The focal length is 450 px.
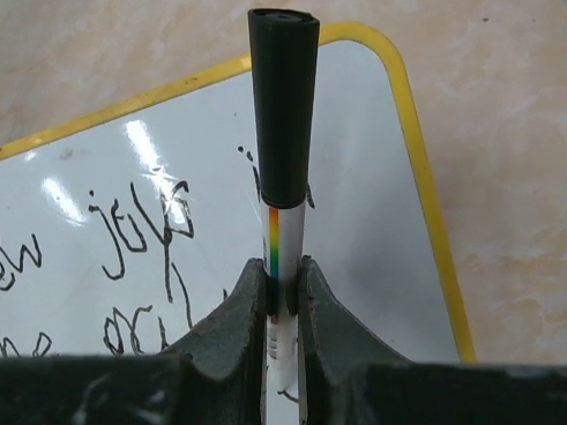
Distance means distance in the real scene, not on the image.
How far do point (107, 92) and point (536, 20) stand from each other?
0.36 meters

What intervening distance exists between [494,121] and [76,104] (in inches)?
14.83

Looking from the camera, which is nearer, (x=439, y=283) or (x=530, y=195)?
(x=439, y=283)

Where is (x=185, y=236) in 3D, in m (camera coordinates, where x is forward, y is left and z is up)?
(0.191, 0.041, -0.010)

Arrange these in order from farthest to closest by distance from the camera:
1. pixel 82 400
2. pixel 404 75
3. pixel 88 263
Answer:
pixel 88 263
pixel 404 75
pixel 82 400

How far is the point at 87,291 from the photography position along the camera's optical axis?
218 mm

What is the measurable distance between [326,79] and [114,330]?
156mm

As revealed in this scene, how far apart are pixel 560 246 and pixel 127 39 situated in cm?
41.2

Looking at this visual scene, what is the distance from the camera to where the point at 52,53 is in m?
0.49

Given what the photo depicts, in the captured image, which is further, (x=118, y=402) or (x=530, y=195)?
(x=530, y=195)

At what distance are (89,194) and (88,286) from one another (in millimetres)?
47

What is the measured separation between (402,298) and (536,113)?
0.16m

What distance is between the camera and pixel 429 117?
28.7 cm

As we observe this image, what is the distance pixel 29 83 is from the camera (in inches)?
19.35

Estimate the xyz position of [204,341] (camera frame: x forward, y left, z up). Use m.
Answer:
(0.086, 0.015, -0.024)

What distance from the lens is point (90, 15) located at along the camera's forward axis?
1.589 feet

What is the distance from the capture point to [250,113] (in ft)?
0.54

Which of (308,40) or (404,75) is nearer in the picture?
(308,40)

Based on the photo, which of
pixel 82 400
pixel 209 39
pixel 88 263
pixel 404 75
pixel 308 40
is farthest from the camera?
pixel 209 39

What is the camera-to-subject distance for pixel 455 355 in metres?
0.17

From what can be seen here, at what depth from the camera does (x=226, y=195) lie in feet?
0.59

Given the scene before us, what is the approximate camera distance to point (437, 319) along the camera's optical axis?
0.556ft

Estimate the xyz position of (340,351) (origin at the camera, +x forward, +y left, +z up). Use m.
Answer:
(0.081, -0.010, -0.025)
